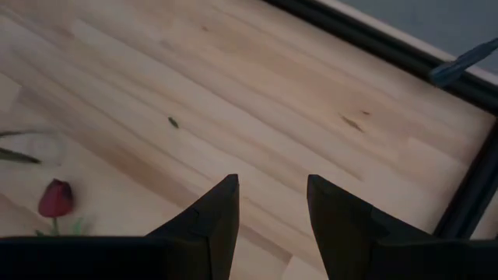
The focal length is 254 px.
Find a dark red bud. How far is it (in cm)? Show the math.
Pixel: (53, 197)
Edges: (50, 216), (67, 182)
Size in pixels = √((67 - 50)² + (216 - 182)²) = 38 px
Real size ≈ 4.2 cm
Distance = focal length · real size / size in pixels = 254 · 4.2 / 38 = 28.1 cm
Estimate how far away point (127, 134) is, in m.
0.32
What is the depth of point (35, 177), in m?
0.33
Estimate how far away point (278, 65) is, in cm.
30.6
